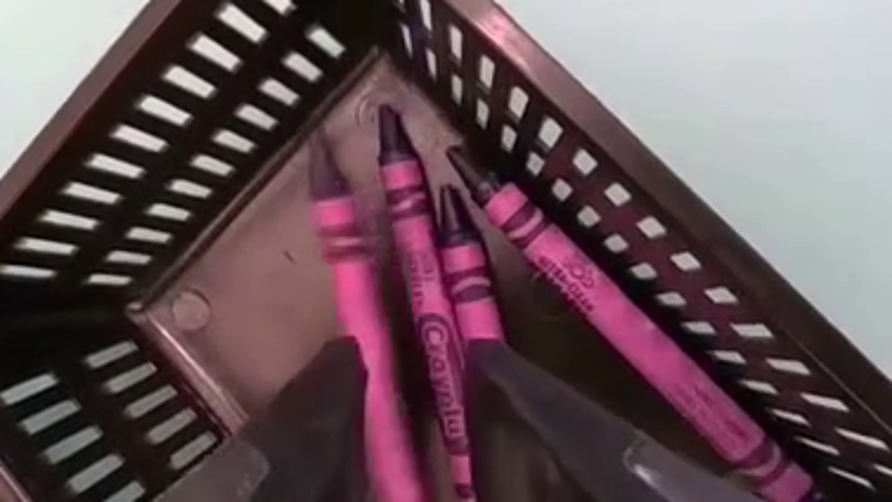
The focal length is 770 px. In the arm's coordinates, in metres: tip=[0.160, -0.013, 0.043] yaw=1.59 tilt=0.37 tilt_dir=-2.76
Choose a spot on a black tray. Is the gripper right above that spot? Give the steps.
Black tray: at (53, 261)
Where the gripper would land: (424, 343)
Gap right in the image ≈ -0.064 m
Gap up in the image ≈ 0.016 m
Image right, in the arm's axes = (cos(yaw), sin(yaw)) = (cos(1.59), sin(1.59)) = (-0.019, 1.000)
Image up, in the arm's axes = (-sin(yaw), cos(yaw)) = (-1.000, -0.019)
Move = gap right * image right + gap up * image up = -0.064 * (-0.019, 1.000) + 0.016 * (-1.000, -0.019) = (-0.015, -0.064) m
Target = tip + move = (0.160, -0.013) + (-0.015, -0.064) = (0.145, -0.077) m
Length of the move = sqrt((-0.015)^2 + (-0.064)^2) = 0.066 m
Lined up (within 0.02 m)? 0.066 >= 0.02, so no
